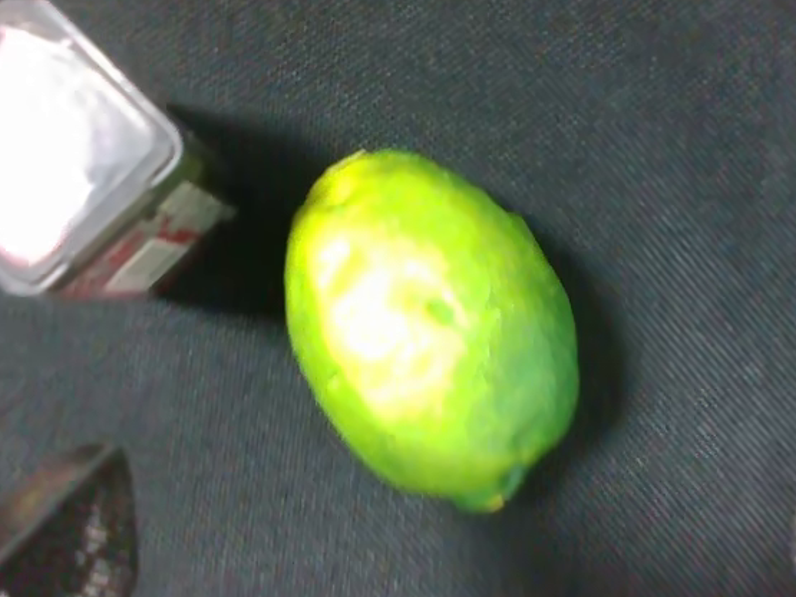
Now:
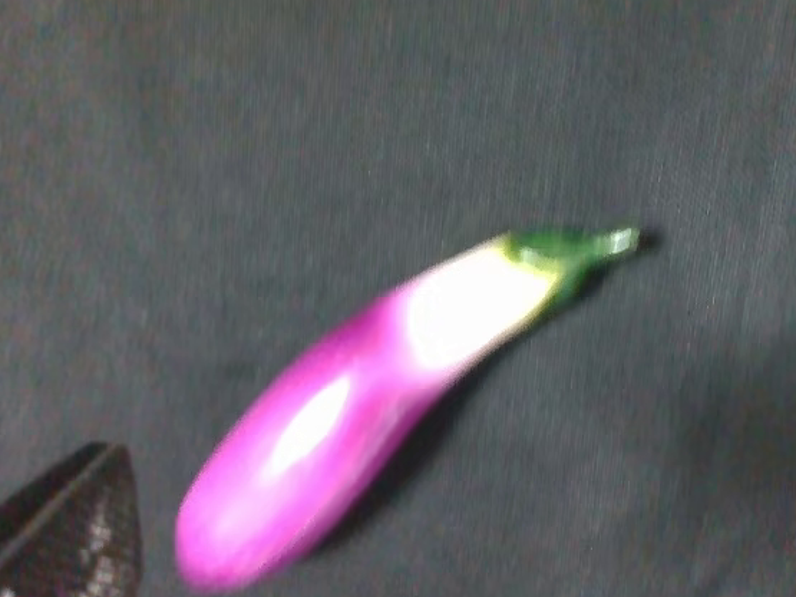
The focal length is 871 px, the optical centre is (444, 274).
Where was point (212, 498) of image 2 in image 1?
out of view
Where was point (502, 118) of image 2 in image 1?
out of view
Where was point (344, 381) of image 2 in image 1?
out of view
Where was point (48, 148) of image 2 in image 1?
out of view
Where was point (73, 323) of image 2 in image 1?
out of view
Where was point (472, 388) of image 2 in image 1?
out of view
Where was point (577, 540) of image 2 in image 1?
out of view
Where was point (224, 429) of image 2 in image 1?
out of view
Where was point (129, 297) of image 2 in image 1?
out of view
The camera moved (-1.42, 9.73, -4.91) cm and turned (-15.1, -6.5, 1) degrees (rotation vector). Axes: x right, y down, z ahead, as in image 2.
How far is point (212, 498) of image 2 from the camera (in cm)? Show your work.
Same point in image 1: out of view, so can't triangulate
Depth ≈ 29.9 cm
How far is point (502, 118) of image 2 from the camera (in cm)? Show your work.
Same point in image 1: out of view, so can't triangulate
Depth ≈ 30.3 cm
